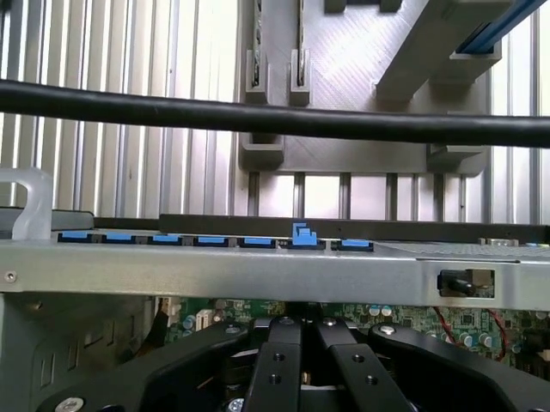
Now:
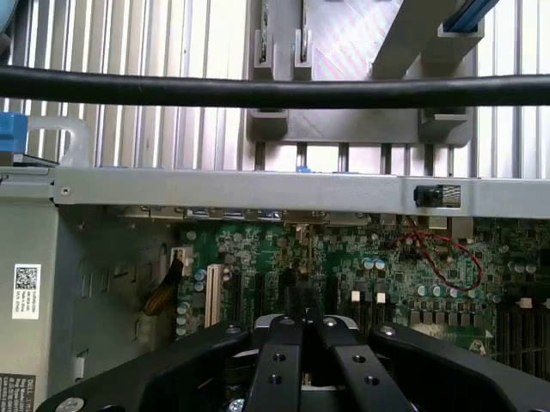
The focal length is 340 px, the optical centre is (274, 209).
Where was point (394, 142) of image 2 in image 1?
[400, 172]
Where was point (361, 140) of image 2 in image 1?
[365, 170]
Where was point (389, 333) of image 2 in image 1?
on the gripper
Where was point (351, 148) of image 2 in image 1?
[353, 179]
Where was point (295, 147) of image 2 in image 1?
[292, 177]
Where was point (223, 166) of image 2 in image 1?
[213, 200]
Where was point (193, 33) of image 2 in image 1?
[180, 51]
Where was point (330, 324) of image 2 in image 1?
on the gripper
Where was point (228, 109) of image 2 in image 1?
[218, 134]
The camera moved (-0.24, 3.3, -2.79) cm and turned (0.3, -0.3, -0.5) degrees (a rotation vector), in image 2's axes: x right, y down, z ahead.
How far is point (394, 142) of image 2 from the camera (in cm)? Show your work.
Match in image 1: (400, 172)
Lens distortion: small
With the camera's turn undone = (400, 172) rotated by (-0.3, 0.3, 0.5) degrees = (402, 175)
Shift in y = 175 - 142 = 33 px
Pixels from centre = 175 - 209 = -34 px
Depth = (focal length * move down - pixels from centre * move ahead) / shift = (340 * 3.3 - (-34) * (-2.79)) / 33 = (1122 - 94.86) / 33 = 1027.14 / 33 = 31.1 cm
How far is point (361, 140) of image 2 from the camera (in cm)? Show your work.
Match in image 1: (365, 170)
Lens distortion: small
With the camera's turn undone = (365, 170) rotated by (-0.3, 0.3, 0.5) degrees = (367, 173)
Shift in y = 173 - 140 = 33 px
Pixels from centre = 173 - 209 = -36 px
Depth = (focal length * move down - pixels from centre * move ahead) / shift = (340 * 3.3 - (-36) * (-2.79)) / 33 = (1122 - 100.44) / 33 = 1021.56 / 33 = 31.0 cm
